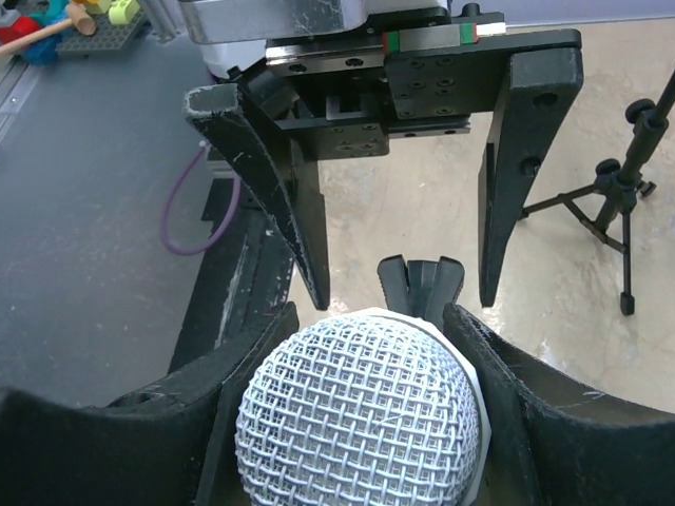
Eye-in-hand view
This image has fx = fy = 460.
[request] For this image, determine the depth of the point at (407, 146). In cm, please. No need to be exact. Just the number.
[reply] 59
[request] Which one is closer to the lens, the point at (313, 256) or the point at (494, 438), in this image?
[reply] point at (494, 438)
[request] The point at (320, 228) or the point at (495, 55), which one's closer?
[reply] point at (495, 55)
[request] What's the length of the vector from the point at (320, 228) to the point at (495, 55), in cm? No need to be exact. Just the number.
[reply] 12
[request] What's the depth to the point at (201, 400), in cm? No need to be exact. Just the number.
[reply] 7
